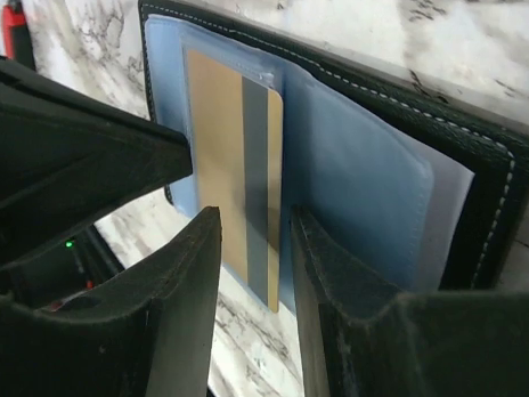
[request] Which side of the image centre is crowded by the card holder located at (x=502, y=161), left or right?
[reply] right
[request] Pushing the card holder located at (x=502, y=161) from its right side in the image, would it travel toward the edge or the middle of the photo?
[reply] the middle
